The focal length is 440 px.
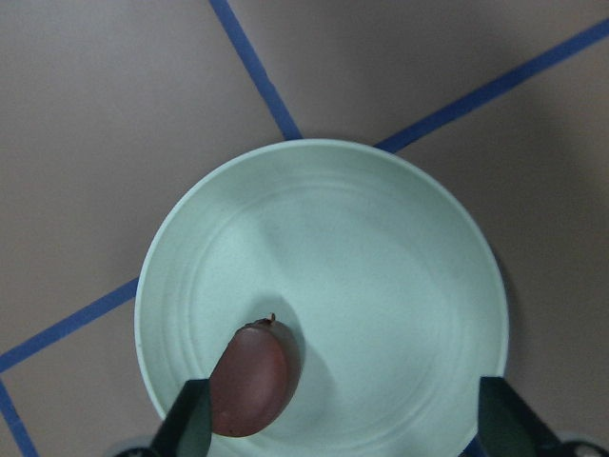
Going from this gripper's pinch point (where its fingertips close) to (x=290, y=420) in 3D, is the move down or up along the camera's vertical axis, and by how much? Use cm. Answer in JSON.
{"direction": "down", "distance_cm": 5.3}

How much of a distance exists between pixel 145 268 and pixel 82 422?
108 millimetres

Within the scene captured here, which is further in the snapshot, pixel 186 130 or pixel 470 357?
pixel 186 130

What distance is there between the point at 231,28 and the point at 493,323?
23.1cm

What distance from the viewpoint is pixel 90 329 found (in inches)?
10.61

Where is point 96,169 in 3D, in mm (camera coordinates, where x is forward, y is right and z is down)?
(274, -132, -36)

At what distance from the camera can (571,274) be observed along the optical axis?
0.830 feet

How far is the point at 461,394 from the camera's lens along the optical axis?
234 millimetres

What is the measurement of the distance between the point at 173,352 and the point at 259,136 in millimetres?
138

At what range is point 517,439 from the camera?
0.389 feet

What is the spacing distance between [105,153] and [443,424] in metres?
0.254

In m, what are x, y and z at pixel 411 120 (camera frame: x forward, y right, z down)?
(0.264, 0.062, -0.064)

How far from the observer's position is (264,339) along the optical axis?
23.4 cm

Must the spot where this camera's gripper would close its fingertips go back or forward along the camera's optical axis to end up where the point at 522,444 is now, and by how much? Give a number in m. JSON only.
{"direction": "back", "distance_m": 0.045}

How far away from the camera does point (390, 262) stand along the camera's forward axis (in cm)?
25.4

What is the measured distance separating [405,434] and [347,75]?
21.1cm

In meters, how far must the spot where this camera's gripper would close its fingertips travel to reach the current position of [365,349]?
0.098

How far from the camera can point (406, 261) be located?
252 millimetres

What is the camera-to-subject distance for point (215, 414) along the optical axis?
0.223m

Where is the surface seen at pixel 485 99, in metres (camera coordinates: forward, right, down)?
(0.260, 0.105, -0.076)

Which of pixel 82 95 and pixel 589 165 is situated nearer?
pixel 589 165

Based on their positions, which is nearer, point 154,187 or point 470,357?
point 470,357

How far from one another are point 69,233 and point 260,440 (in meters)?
0.171

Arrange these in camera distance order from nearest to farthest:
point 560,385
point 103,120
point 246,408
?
1. point 246,408
2. point 560,385
3. point 103,120

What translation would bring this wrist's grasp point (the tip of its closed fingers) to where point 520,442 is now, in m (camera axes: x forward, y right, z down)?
(-0.043, 0.045, -0.001)

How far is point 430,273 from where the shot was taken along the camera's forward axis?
0.247 metres

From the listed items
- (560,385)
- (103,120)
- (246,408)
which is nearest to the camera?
(246,408)
